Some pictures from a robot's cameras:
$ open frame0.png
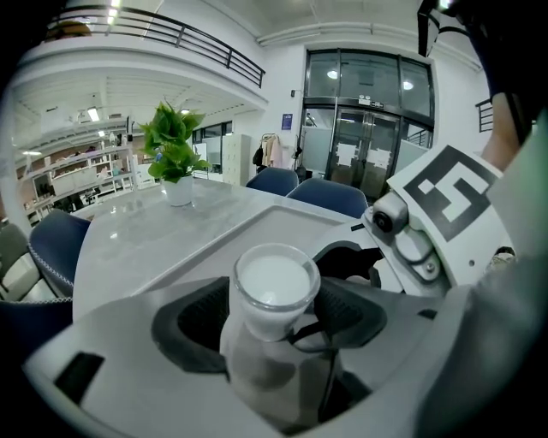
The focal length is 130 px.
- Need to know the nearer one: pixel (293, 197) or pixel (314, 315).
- Pixel (314, 315)
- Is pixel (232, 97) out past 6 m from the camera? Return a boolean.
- False
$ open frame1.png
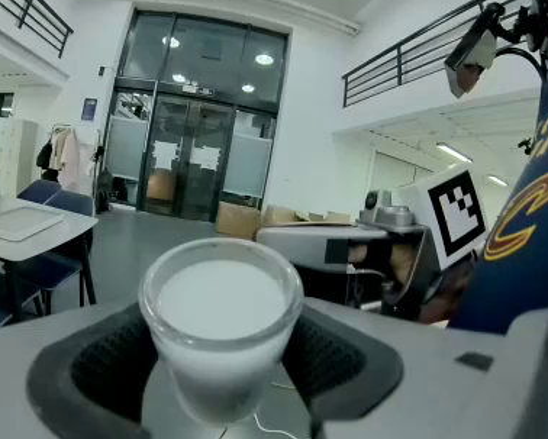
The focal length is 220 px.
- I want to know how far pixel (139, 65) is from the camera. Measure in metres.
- ~3.28 m
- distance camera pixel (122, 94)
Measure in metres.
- ~3.30 m
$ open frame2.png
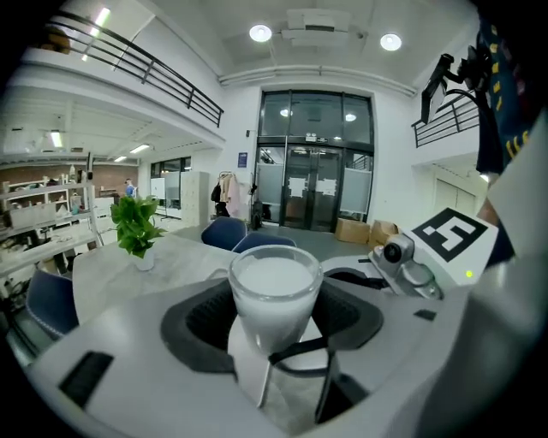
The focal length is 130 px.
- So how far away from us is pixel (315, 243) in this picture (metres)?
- ~2.96 m
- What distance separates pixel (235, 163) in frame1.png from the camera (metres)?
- ~4.39 m
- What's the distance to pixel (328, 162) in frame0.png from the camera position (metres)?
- ~3.22 m
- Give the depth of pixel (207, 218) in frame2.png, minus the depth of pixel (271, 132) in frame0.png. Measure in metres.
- 0.69 m
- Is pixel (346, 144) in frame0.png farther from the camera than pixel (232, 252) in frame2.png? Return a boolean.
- True
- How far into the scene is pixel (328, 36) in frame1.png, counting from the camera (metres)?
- ~4.04 m
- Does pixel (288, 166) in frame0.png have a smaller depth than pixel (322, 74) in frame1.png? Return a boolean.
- True
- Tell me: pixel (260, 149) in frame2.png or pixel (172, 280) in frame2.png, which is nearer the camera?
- Pixel (172, 280) in frame2.png
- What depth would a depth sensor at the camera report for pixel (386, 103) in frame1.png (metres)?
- ~3.23 m
